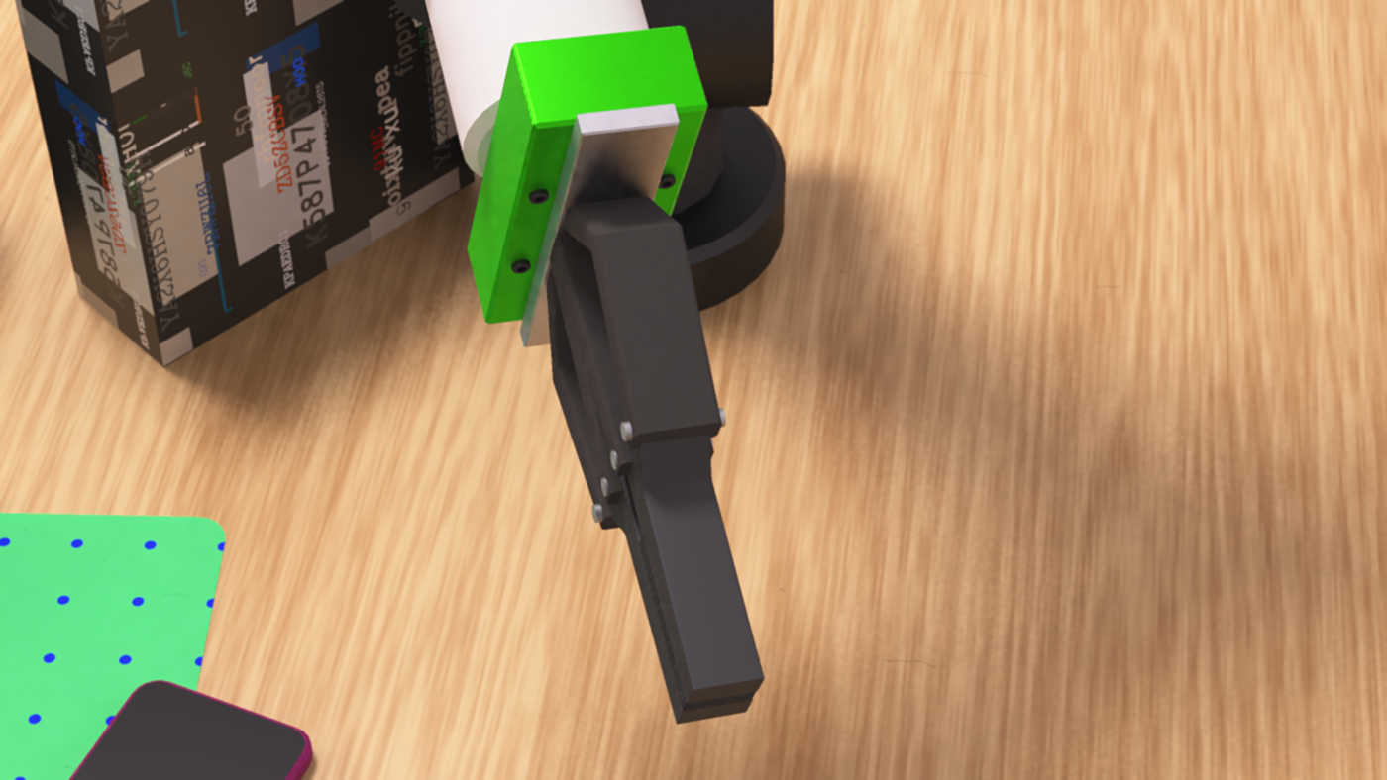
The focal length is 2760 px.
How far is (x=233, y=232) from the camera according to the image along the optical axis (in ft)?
3.511

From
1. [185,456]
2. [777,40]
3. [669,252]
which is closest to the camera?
[669,252]

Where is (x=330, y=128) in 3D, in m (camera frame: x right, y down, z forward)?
(-0.142, -0.102, 1.078)

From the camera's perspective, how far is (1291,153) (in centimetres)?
117.6

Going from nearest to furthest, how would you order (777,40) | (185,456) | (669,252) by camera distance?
(669,252), (185,456), (777,40)

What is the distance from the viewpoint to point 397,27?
1.075 m

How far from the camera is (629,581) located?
1.008 meters

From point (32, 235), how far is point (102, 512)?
0.162 meters

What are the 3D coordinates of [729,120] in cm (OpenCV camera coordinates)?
(1.5, -11.1, 113.7)

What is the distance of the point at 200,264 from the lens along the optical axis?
42.00 inches

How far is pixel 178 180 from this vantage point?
40.68 inches

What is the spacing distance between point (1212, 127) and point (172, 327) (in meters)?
0.449

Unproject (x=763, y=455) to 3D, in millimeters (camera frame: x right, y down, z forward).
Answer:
(27, 25, 1052)

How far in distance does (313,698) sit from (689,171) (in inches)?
10.31

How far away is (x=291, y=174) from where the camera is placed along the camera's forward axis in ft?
3.532

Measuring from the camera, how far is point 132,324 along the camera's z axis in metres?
1.085

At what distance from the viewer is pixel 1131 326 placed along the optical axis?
1102 mm

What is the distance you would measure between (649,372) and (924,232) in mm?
513

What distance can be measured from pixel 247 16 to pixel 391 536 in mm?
199

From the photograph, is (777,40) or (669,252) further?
(777,40)

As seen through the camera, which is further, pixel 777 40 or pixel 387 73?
pixel 777 40

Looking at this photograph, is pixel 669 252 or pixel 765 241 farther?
pixel 765 241

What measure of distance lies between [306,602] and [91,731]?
0.091 meters
